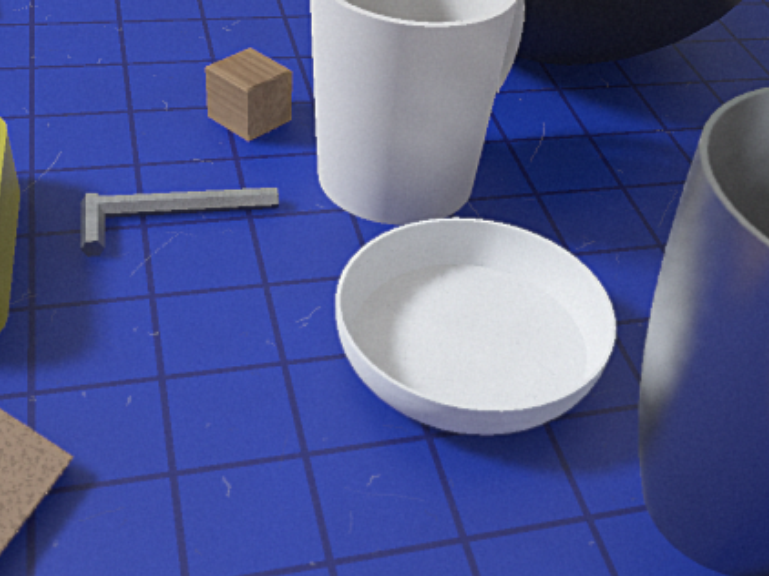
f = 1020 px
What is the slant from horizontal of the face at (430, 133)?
86 degrees
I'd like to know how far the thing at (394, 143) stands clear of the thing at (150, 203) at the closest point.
19 mm
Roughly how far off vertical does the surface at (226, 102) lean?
0 degrees
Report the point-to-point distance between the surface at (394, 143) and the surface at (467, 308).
67 mm
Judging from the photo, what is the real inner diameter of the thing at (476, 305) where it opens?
90 mm
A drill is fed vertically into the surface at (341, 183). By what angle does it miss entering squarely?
86 degrees
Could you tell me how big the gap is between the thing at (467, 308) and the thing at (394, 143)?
24 mm
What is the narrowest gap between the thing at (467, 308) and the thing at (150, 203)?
56 mm
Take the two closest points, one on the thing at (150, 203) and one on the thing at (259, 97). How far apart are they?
39 mm
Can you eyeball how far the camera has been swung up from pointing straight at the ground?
48 degrees
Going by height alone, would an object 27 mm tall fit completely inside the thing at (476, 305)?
no
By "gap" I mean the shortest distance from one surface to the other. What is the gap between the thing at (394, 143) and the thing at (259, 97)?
24 mm
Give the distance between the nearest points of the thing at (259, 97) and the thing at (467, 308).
99 mm
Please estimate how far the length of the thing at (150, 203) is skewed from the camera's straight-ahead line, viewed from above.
75 degrees
